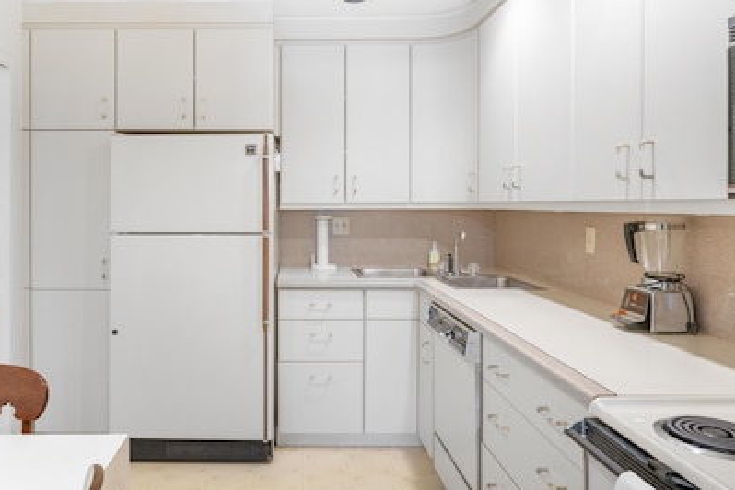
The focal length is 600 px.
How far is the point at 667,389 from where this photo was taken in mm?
1404

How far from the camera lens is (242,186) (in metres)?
2.91

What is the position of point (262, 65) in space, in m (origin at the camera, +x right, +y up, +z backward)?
(-0.56, 0.94, -3.11)

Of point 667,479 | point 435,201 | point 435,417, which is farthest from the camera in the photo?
point 435,201

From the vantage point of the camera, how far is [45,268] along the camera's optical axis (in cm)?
300

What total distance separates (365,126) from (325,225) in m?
0.63

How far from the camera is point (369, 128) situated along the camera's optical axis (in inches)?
138

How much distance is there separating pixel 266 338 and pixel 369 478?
85 centimetres

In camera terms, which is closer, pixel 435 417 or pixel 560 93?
pixel 560 93

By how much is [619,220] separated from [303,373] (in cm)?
170

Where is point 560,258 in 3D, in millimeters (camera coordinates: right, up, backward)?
(929, -71, -3036)

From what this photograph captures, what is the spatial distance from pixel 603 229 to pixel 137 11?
2.50 metres

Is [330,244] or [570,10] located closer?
[570,10]

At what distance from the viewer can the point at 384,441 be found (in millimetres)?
3271

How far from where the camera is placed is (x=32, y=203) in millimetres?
2995

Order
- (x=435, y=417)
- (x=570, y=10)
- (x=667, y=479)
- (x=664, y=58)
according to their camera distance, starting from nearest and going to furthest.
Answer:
(x=667, y=479) < (x=664, y=58) < (x=570, y=10) < (x=435, y=417)

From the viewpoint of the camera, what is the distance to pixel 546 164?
94.4 inches

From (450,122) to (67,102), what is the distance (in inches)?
82.8

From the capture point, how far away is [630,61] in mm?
1789

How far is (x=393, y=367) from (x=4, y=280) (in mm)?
2063

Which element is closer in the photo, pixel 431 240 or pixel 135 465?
pixel 135 465

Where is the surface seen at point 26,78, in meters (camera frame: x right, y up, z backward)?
(-1.79, 0.88, -2.99)

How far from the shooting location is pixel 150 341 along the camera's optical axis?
292 centimetres
